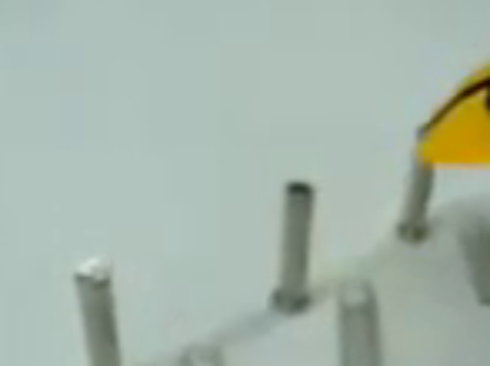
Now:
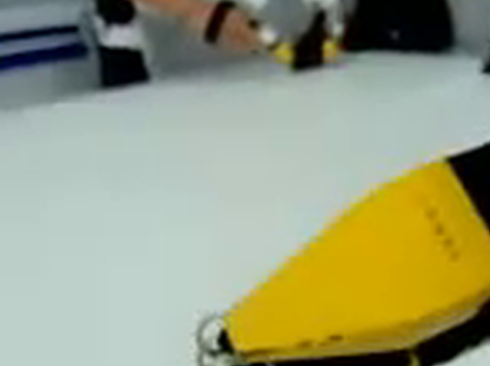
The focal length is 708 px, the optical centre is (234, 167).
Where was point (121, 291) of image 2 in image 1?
[284, 67]
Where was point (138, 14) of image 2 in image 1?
out of view
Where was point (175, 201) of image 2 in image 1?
out of view
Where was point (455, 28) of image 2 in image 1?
out of view
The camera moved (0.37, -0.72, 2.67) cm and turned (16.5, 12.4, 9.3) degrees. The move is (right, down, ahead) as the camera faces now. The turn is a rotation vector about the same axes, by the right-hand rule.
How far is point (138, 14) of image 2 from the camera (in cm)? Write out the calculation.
Same point in image 1: out of view, so can't triangulate
Estimated depth ≈ 155.6 cm
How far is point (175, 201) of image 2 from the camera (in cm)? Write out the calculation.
Same point in image 1: out of view, so can't triangulate
Estimated depth ≈ 68.8 cm
